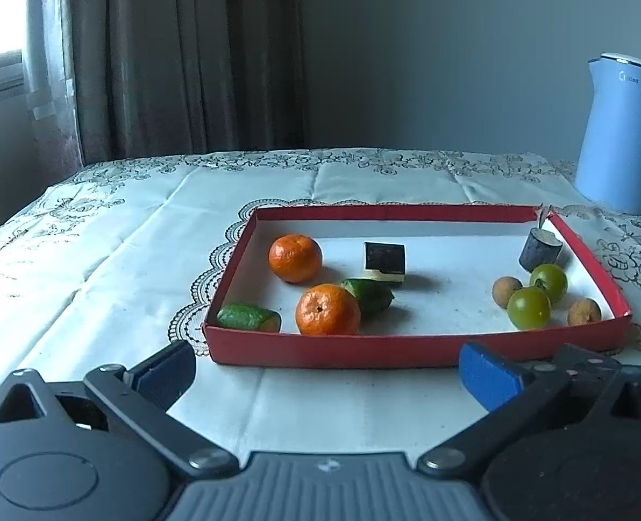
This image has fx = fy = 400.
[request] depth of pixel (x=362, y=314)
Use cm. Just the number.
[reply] 28.6
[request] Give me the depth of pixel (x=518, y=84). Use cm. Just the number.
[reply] 103.2
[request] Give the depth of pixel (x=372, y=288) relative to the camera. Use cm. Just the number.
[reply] 28.8
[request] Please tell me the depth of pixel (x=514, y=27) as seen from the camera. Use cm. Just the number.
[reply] 95.3
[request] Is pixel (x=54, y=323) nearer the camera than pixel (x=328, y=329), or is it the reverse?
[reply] pixel (x=328, y=329)
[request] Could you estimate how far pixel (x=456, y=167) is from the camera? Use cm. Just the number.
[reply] 59.7
